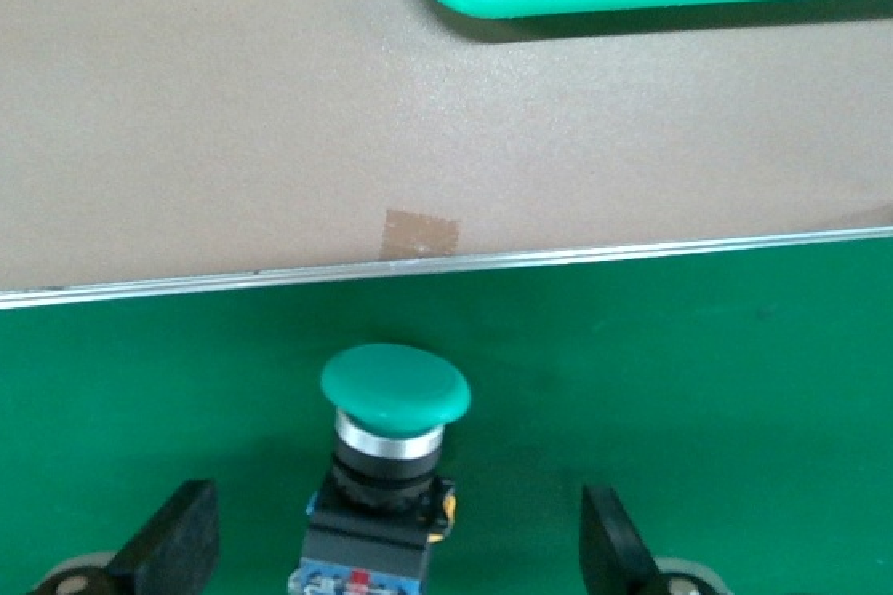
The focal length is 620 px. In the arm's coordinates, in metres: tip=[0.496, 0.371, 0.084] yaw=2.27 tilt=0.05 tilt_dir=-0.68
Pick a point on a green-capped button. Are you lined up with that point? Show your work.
Green-capped button: pixel (381, 491)
Where the gripper would land: (405, 501)
Offset right in the picture ≈ -0.005 m
Offset up in the picture ≈ 0.005 m
Picture right, in the arm's axes = (cos(yaw), sin(yaw)) = (cos(2.27), sin(2.27)) = (-0.644, 0.765)
Picture up, in the arm's axes = (-sin(yaw), cos(yaw)) = (-0.765, -0.644)
Move = offset right × picture right + offset up × picture up = -0.005 × (-0.644, 0.765) + 0.005 × (-0.765, -0.644) = (-0.001, -0.007) m
Goal = tip + move = (0.496, 0.371) + (-0.001, -0.007) = (0.495, 0.364) m
Distance to move = √((-0.001)² + (-0.007)²) = 0.007 m
Lined up (within 0.02 m)? 0.007 < 0.02, so yes
